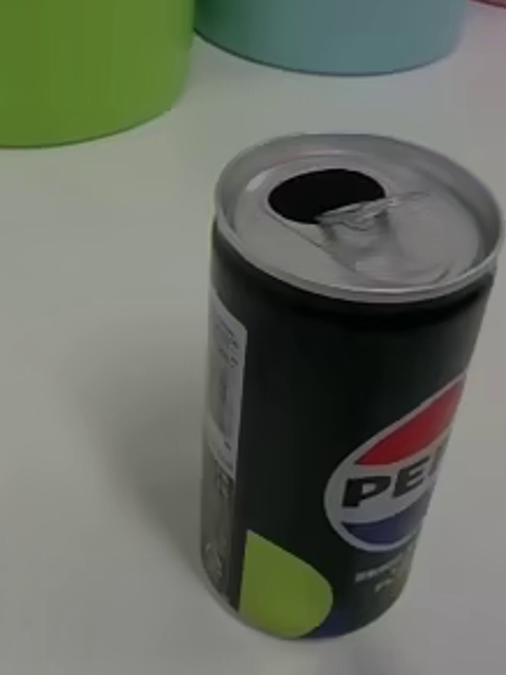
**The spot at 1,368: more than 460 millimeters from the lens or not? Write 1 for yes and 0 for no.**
0

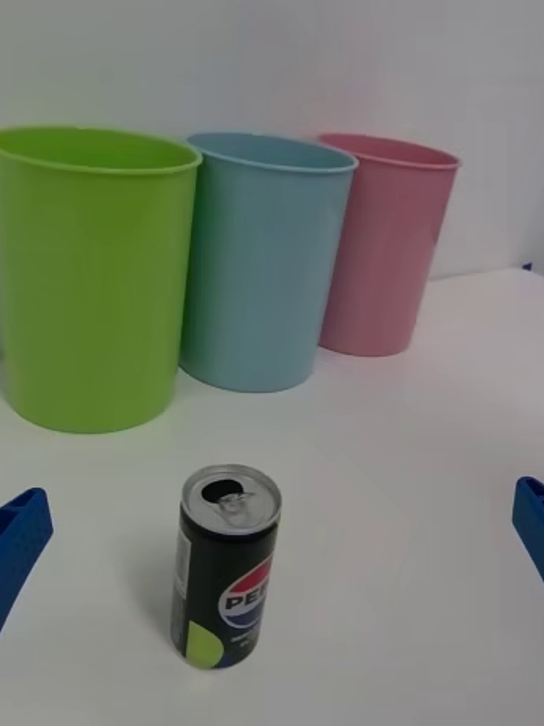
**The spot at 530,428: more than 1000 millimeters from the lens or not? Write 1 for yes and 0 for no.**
0

